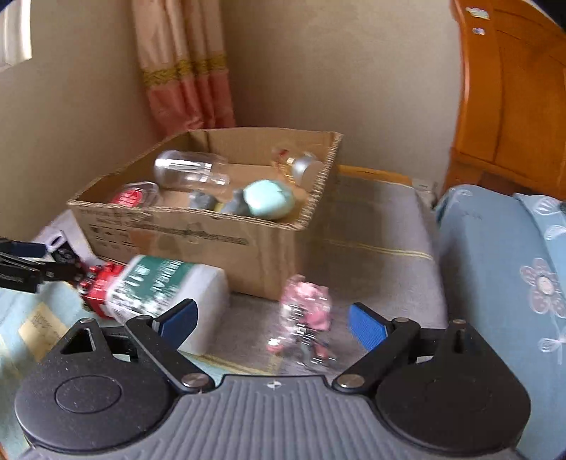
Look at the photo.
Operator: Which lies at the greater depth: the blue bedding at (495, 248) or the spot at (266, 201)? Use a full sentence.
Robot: As for the blue bedding at (495, 248) and the spot at (266, 201), the farther away is the blue bedding at (495, 248).
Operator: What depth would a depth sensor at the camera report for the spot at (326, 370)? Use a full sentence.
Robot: The camera sees the spot at (326, 370) at a depth of 16.5 cm.
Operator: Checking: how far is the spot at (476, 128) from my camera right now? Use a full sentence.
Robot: The spot at (476, 128) has a depth from the camera of 47.2 cm.
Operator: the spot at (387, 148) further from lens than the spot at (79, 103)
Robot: yep
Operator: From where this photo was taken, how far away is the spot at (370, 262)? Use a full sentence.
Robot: The camera is separated from the spot at (370, 262) by 24.2 cm.
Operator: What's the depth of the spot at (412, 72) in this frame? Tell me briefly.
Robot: The camera depth at the spot at (412, 72) is 60.4 cm.
